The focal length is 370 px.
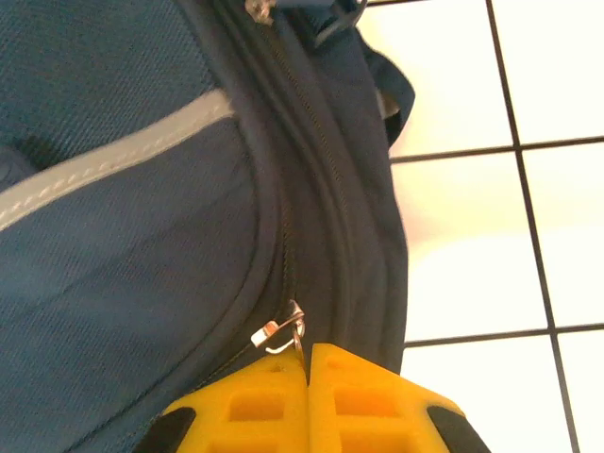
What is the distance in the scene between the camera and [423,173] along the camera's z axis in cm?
20.8

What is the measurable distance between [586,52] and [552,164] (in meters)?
0.072

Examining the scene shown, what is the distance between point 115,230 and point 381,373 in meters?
0.085

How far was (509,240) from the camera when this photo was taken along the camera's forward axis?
0.657 ft

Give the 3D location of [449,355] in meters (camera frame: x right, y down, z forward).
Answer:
(0.077, 0.065, 0.193)

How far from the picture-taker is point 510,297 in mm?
196

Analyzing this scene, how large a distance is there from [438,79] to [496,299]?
0.420 feet

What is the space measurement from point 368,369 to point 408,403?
14mm

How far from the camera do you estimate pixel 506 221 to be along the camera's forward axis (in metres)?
0.202

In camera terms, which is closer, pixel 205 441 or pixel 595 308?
pixel 205 441

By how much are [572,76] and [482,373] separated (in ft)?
0.573

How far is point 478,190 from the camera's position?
0.673 ft

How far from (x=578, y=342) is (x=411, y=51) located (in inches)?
7.23

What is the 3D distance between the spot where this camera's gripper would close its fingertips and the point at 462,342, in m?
0.132

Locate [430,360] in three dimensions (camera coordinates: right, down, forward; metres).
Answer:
(0.067, 0.067, 0.193)

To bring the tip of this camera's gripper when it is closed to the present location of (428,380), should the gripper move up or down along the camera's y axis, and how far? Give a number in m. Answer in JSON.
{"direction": "down", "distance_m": 0.043}

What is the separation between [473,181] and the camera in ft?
0.675

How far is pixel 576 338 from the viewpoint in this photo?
0.627 ft

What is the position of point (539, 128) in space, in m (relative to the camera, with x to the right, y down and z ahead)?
(0.134, -0.057, 0.208)

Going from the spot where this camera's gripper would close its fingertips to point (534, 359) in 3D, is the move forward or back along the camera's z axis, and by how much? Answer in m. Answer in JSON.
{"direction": "forward", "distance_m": 0.097}

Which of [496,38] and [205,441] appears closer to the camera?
[205,441]

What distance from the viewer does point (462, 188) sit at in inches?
8.09

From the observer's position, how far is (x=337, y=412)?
0.210 feet

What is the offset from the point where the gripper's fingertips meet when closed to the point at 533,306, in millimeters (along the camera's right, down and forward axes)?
(120, 5, 101)

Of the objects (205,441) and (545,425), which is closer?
(205,441)
